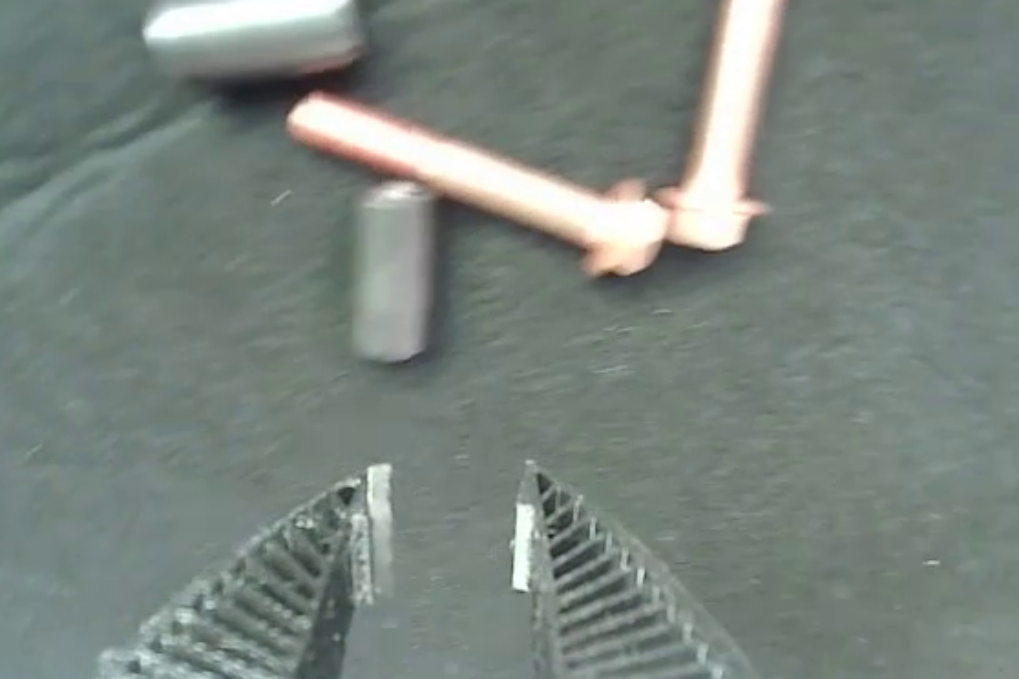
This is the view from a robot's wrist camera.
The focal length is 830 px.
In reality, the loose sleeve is 1.7 centimetres wide.
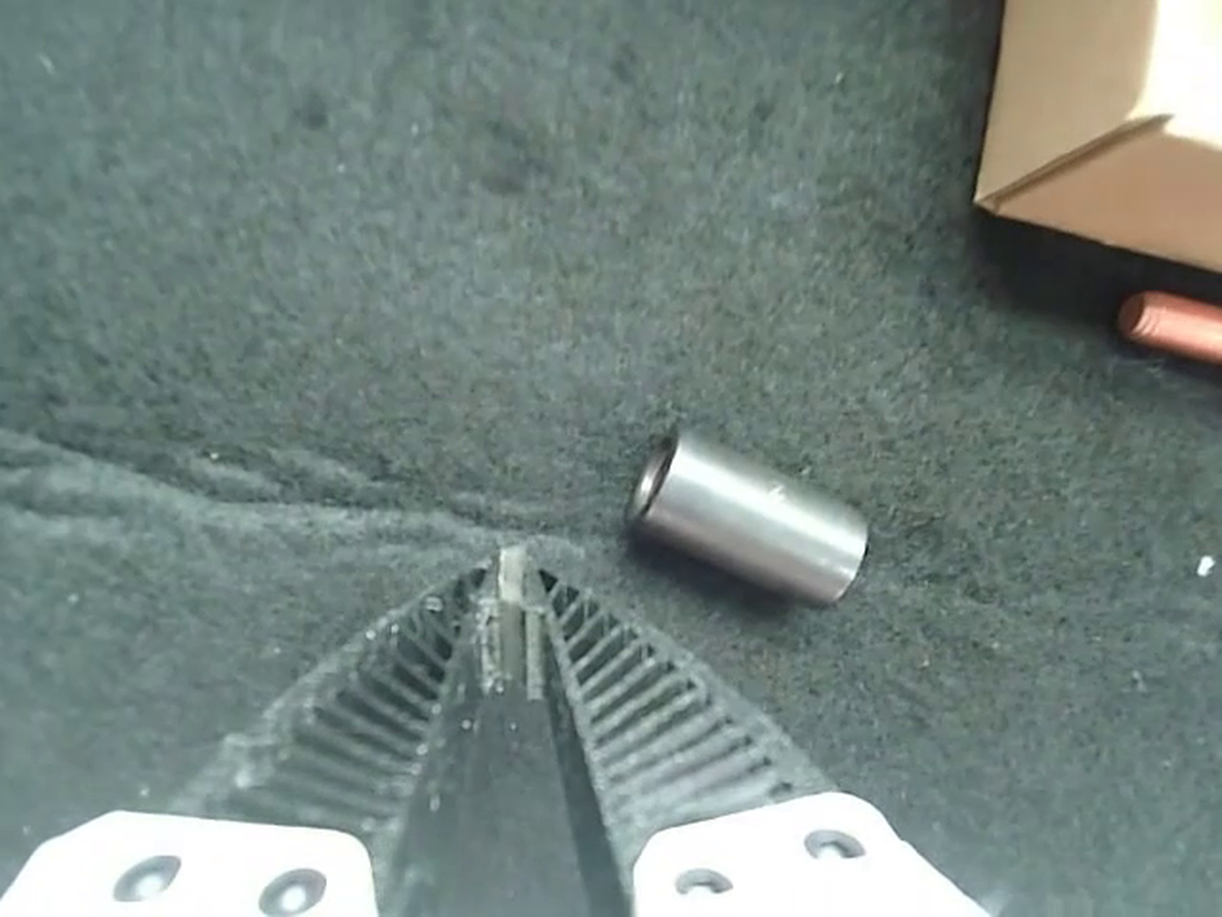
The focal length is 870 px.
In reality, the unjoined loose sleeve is 1.7 centimetres wide.
